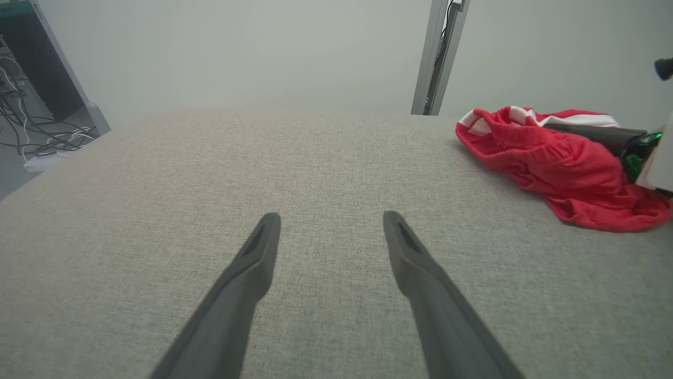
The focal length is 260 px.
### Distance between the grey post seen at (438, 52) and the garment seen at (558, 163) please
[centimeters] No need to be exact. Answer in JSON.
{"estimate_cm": 49}

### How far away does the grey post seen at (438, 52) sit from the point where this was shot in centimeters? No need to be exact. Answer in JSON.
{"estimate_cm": 56}

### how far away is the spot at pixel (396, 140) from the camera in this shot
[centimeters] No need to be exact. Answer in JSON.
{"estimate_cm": 29}

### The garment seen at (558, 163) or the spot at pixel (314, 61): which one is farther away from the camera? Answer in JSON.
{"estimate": "spot at pixel (314, 61)"}

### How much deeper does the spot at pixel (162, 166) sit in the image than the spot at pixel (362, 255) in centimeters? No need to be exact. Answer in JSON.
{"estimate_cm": 9}

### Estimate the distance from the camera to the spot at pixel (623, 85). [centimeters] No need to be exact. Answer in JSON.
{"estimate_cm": 53}

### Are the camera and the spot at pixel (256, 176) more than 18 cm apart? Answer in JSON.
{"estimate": true}

